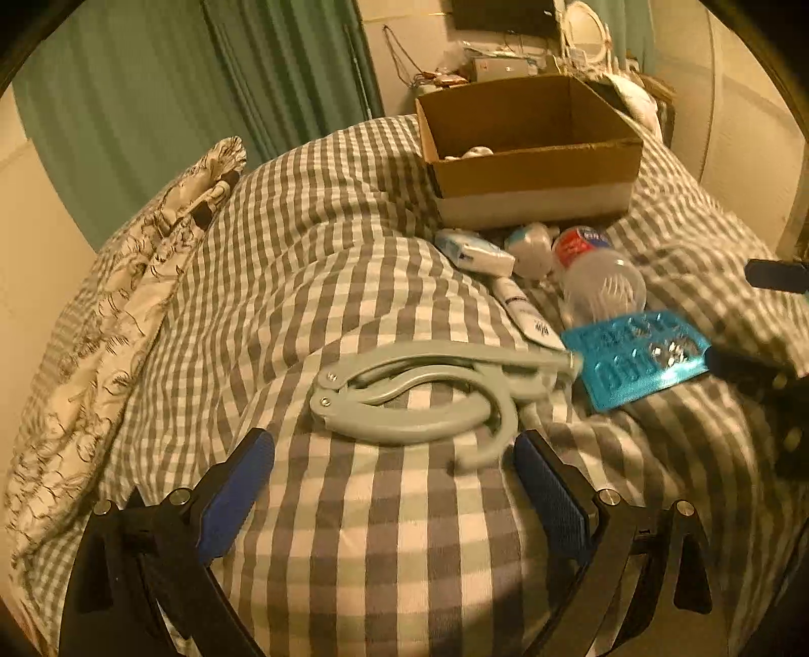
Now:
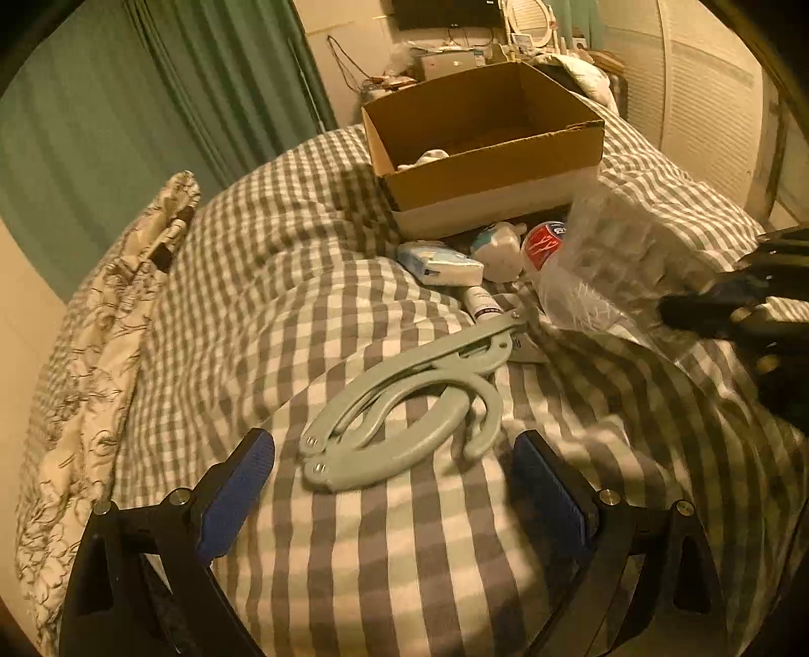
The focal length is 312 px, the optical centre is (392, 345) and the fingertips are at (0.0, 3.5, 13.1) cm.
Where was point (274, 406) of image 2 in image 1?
[305, 352]
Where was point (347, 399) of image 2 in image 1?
[377, 357]
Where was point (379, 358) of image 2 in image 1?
[412, 320]
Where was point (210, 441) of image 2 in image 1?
[232, 386]
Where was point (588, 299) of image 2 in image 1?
[609, 303]
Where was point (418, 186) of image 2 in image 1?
[462, 178]
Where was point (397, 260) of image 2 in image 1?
[434, 244]
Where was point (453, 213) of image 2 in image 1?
[492, 207]
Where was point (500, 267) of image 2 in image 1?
[530, 263]
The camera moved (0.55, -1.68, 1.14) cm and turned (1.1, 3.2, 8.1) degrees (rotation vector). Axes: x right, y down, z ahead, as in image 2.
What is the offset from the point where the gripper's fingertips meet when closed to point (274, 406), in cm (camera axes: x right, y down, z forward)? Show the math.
Same point in image 1: (305, 352)
Lens distortion: too large to triangulate
Depth ≈ 15.6 cm
Right of the camera ≈ -6.3 cm
Down from the camera ≈ 3.2 cm
From the fingertips = (right, down, depth) − fingertips = (-6.3, 3.2, 15.6) − (0.0, 3.5, 13.1) = (-6.3, -0.3, 2.5) cm
Would closing now pinch that exact spot? no
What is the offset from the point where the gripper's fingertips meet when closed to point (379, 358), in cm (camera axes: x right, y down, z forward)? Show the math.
Same point in image 1: (412, 320)
Lens distortion: small
With the camera's turn undone = (412, 320) rotated by (-1.1, -3.2, -8.1) degrees = (391, 325)
Parallax in y = 325 − 358 = -33 px
Pixels from centre = 325 − 345 = -20 px
Depth = (focal length × move down − pixels from centre × move ahead) ÷ parallax = (312 × (-1.68) − (-20) × 1.14) ÷ (-33) = (-524.16 − (-22.8)) ÷ (-33) = -501.36 ÷ (-33) = 15.2 cm
Right of the camera = (x − centre x) × depth ÷ focal length = (379 − 392) × 15.2 ÷ 312 = -0.6 cm
Down from the camera = (y − centre y) × depth ÷ focal length = (358 − 345) × 15.2 ÷ 312 = 0.6 cm
From the fingertips = (right, down, depth) − fingertips = (-0.6, 0.6, 15.2) − (0.0, 3.5, 13.1) = (-0.6, -2.9, 2.1) cm
Would closing now pinch that exact spot? no
